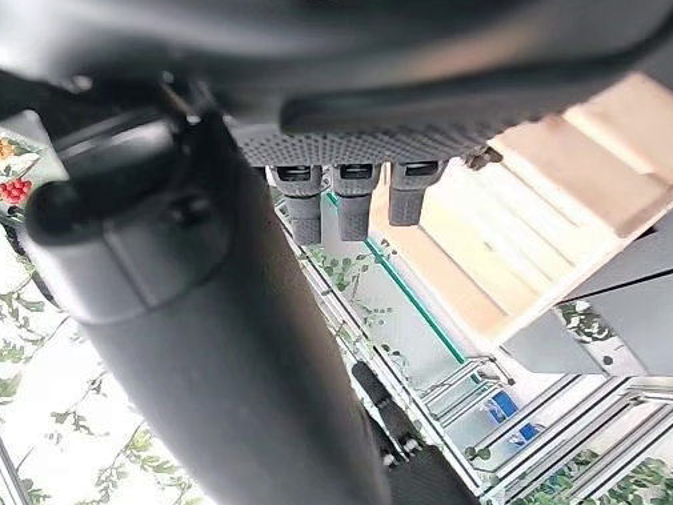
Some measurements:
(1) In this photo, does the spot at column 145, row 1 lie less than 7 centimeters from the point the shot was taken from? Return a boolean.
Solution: true
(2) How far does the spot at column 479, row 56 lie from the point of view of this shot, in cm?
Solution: 5.1 centimeters
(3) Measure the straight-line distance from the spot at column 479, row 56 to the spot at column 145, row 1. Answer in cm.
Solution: 3.7 centimeters
